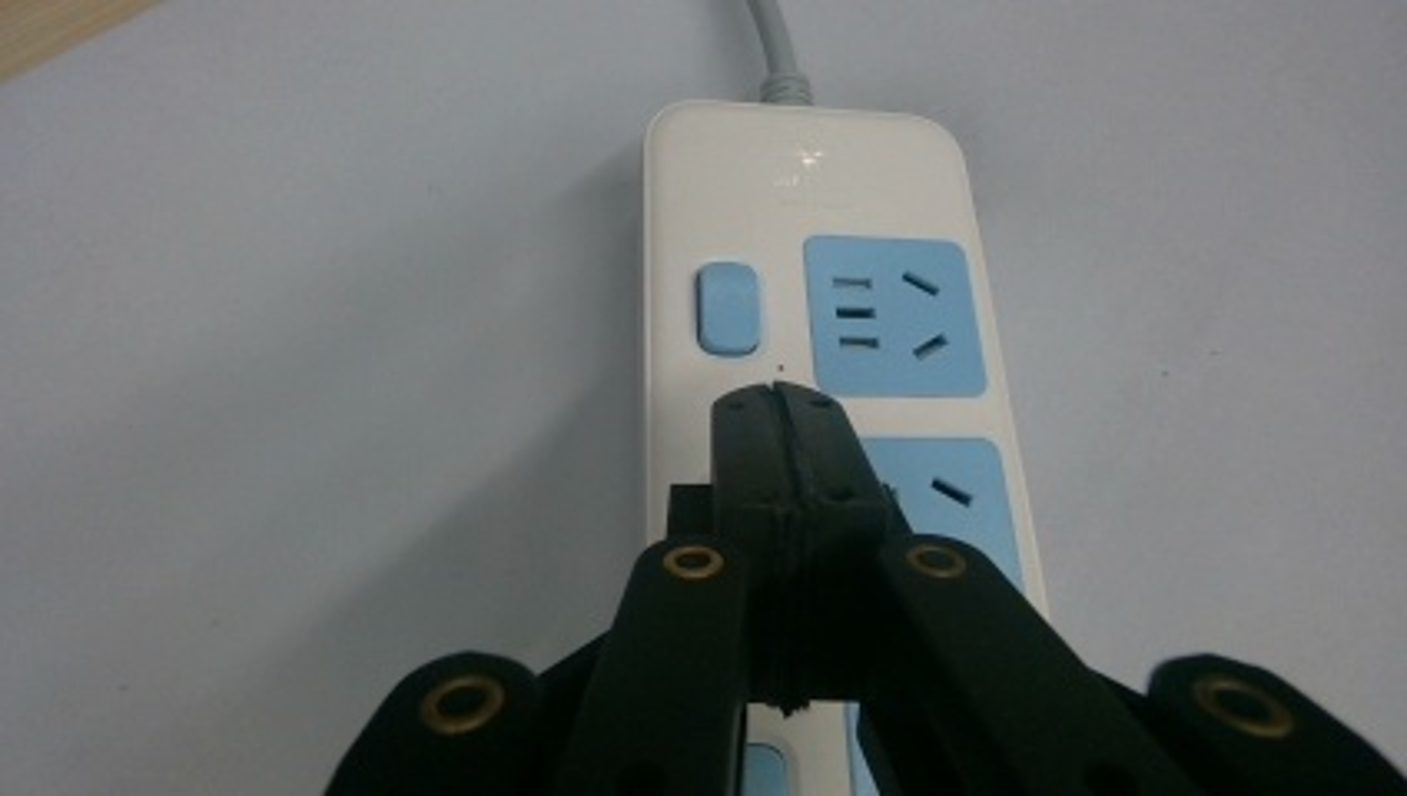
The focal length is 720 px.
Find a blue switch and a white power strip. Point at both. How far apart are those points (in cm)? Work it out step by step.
Blue switch: at (731, 306), depth ≈ 13.6 cm
White power strip: at (831, 349), depth ≈ 13.7 cm
Offset across the image ≈ 2.1 cm
Depth offset = 13.7 − 13.6 = 0.1 cm
Straight-line distance = √(offset across the image² + depth offset²) = √(2.1² + 0.1²) = 2.1 cm
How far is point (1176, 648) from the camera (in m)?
0.158
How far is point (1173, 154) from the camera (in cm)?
20.5
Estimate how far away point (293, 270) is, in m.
0.159
